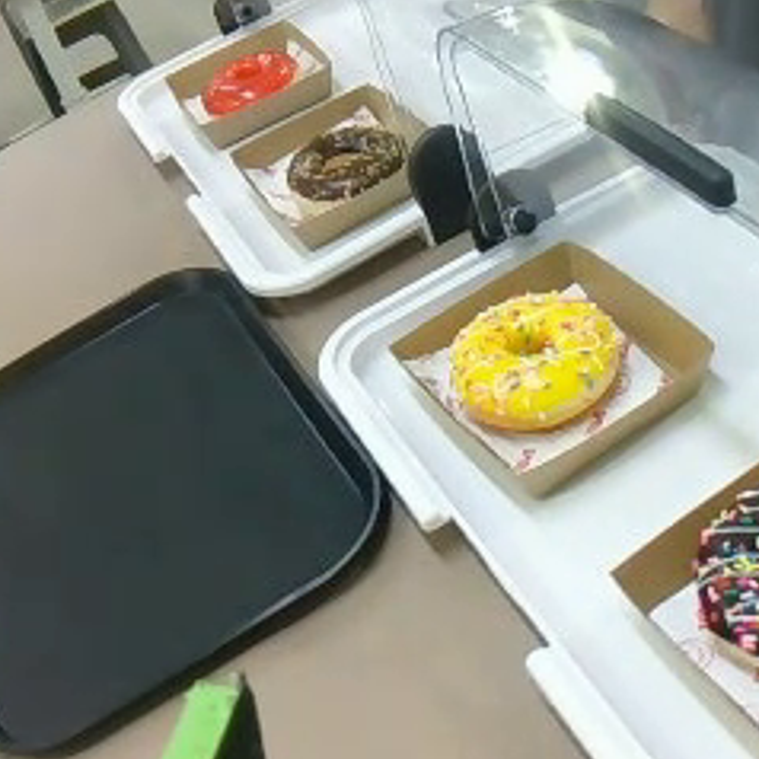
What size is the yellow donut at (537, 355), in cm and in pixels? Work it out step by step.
Actual size ≈ 8.9 cm
Edge pixels: (451, 361), (620, 361)
Apparent size = 620 - 451 = 169 px
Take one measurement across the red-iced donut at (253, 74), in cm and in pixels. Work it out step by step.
Actual size ≈ 8.8 cm
Edge pixels: (201, 104), (292, 58)
Apparent size = sqrt((292 - 201)^2 + (104 - 58)^2) = 102 px
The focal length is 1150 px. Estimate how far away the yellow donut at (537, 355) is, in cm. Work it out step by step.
Distance = focal length * actual size / apparent size = 1150 * 8.9 / 169 = 60.6 cm
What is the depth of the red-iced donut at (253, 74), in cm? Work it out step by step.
Distance = focal length * actual size / apparent size = 1150 * 8.8 / 102 = 99.2 cm
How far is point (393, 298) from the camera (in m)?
0.684
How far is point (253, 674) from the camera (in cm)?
53.6
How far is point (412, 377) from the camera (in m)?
0.630
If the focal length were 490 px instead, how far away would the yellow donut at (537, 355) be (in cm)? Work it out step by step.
Distance = focal length * actual size / apparent size = 490 * 8.9 / 169 = 25.8 cm
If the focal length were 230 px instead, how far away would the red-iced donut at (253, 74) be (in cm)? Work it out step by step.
Distance = focal length * actual size / apparent size = 230 * 8.8 / 102 = 19.8 cm
